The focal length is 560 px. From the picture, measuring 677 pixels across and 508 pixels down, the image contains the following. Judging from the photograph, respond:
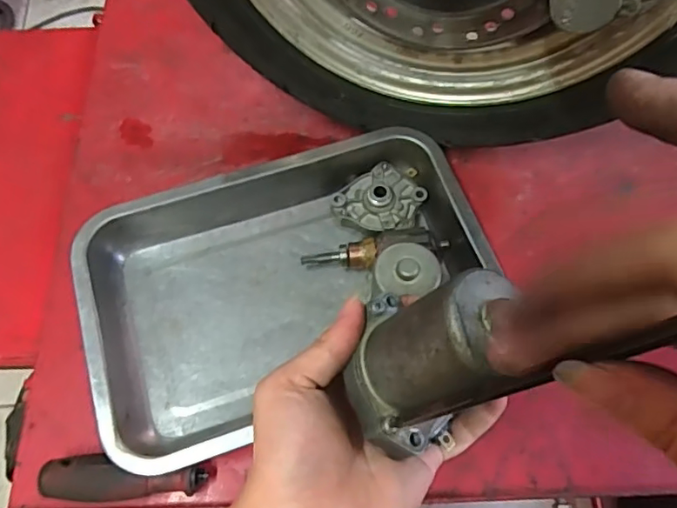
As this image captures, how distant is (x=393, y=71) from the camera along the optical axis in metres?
0.451

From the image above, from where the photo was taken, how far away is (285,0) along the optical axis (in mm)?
419

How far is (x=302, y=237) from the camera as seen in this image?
0.488 meters

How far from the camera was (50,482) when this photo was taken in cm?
38.3

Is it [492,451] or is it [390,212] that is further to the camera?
[390,212]

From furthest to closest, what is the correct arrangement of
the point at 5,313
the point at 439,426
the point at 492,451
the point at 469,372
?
the point at 5,313 → the point at 492,451 → the point at 439,426 → the point at 469,372

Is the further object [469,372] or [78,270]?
[78,270]

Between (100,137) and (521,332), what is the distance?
47.1 centimetres

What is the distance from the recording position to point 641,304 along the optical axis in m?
0.168

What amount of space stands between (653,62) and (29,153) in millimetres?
529

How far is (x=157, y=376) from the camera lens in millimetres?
435

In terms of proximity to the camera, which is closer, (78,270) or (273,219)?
(78,270)

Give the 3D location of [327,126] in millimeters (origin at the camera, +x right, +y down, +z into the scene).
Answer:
(-10, -122, 534)

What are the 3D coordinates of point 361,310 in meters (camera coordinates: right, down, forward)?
(0.012, 0.028, 0.278)

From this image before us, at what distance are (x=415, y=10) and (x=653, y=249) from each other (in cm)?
27.5

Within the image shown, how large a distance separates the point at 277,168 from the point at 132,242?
0.450ft

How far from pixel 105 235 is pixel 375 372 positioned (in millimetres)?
292

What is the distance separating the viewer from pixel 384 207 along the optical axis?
1.538ft

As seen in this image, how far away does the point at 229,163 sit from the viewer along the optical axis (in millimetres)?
519

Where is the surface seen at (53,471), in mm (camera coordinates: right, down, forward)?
(-198, 151, 387)

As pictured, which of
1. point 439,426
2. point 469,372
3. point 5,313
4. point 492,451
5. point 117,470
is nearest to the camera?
point 469,372

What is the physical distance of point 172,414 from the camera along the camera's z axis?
0.424 m

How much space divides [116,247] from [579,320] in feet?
1.274
